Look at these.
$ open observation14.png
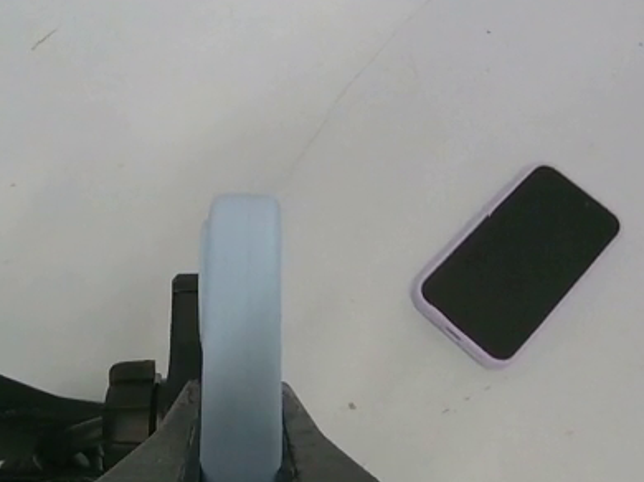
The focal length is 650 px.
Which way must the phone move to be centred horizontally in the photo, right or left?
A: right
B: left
B
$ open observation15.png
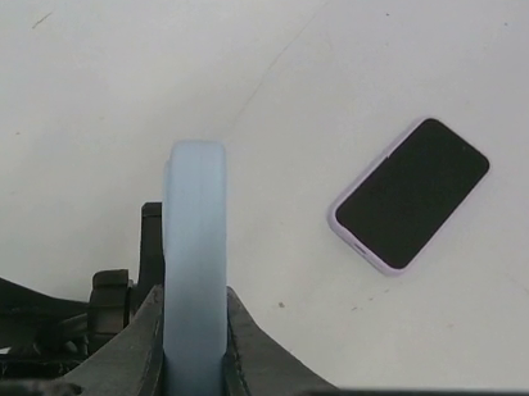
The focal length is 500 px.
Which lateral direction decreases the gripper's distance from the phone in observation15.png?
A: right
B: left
A
